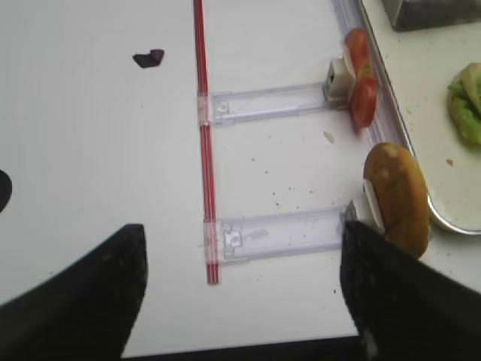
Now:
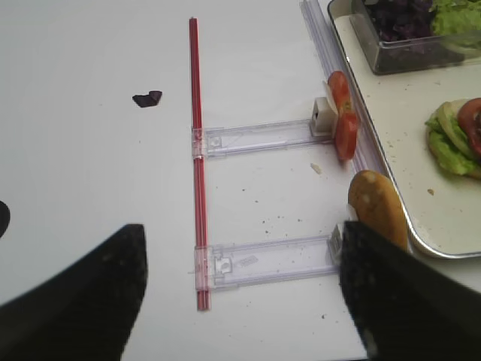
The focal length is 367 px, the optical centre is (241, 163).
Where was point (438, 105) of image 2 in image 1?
[463, 67]
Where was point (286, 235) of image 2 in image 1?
[297, 207]
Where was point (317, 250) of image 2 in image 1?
[329, 224]
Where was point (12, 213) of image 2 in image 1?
[13, 184]
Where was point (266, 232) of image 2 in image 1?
[276, 204]
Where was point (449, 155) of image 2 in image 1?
[472, 123]
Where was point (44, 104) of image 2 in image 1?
[39, 65]
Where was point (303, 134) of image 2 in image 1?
[316, 99]
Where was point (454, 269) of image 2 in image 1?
[470, 244]
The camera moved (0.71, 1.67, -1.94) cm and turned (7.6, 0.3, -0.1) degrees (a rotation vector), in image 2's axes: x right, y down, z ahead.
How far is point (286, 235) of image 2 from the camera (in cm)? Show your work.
In image 1: (297, 207)
Lens distortion: small
With the camera's turn undone = (297, 207) rotated by (-7.6, -0.3, 0.1) degrees = (296, 258)
Shift in y = 258 − 235 = 23 px
Pixels from centre = 258 − 163 = 95 px
Depth = (focal length × move down − pixels from centre × move ahead) / shift = (367 × 1.67 − 95 × (-1.94)) / 23 = (612.89 − (-184.3)) / 23 = 797.19 / 23 = 34.7 cm
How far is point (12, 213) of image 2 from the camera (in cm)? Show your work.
In image 1: (13, 184)
Lens distortion: small
With the camera's turn undone = (13, 184) rotated by (-7.6, -0.3, 0.1) degrees = (6, 233)
Shift in y = 233 − 213 = 20 px
Pixels from centre = 233 − 163 = 70 px
Depth = (focal length × move down − pixels from centre × move ahead) / shift = (367 × 1.67 − 70 × (-1.94)) / 20 = (612.89 − (-135.8)) / 20 = 748.69 / 20 = 37.4 cm
